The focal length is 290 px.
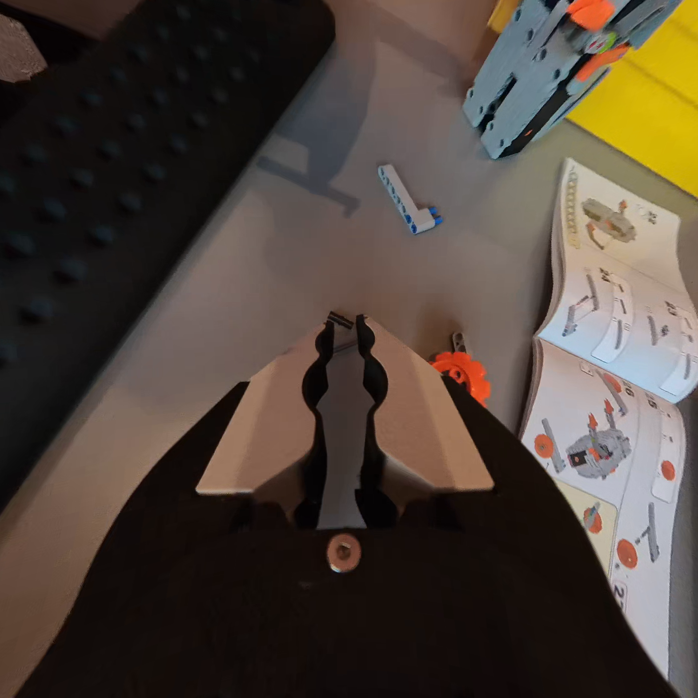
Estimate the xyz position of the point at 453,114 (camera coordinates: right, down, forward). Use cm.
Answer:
(8.7, -19.5, 24.3)

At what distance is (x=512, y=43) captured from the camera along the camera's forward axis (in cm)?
19.7

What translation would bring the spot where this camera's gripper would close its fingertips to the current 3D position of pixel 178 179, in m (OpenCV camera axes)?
(-0.090, -0.078, 0.004)

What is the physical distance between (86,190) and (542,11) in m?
0.278

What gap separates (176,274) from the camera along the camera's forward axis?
0.539ft

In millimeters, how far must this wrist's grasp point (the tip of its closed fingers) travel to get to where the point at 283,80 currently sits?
174

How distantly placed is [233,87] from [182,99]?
1.24 inches

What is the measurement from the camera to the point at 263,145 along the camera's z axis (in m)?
0.196

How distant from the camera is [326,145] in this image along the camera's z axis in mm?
208

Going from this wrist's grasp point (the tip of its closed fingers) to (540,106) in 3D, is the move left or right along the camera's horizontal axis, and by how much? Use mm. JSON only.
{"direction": "right", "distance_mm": 133}

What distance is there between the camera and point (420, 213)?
203mm

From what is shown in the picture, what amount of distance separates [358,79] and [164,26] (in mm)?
131

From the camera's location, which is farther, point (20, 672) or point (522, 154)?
point (522, 154)

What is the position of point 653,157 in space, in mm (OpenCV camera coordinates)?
(284, -179, 273)

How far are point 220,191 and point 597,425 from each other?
10.97 inches

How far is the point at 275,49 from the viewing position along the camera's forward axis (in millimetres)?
191

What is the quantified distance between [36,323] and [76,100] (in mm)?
122

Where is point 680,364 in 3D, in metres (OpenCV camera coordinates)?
(0.237, 0.011, 0.209)

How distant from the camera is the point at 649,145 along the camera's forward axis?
10.45 inches

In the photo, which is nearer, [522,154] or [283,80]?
[283,80]

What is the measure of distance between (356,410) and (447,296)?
101 millimetres

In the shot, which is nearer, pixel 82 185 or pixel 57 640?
pixel 57 640

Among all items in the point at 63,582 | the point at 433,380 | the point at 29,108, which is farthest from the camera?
the point at 29,108

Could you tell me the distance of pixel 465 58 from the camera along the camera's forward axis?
0.264 metres

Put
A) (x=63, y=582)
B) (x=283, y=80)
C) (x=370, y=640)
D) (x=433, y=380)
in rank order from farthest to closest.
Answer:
1. (x=283, y=80)
2. (x=63, y=582)
3. (x=433, y=380)
4. (x=370, y=640)

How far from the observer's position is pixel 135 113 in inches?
6.22

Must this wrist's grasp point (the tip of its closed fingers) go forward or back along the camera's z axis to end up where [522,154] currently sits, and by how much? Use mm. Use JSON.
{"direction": "forward", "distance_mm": 98}
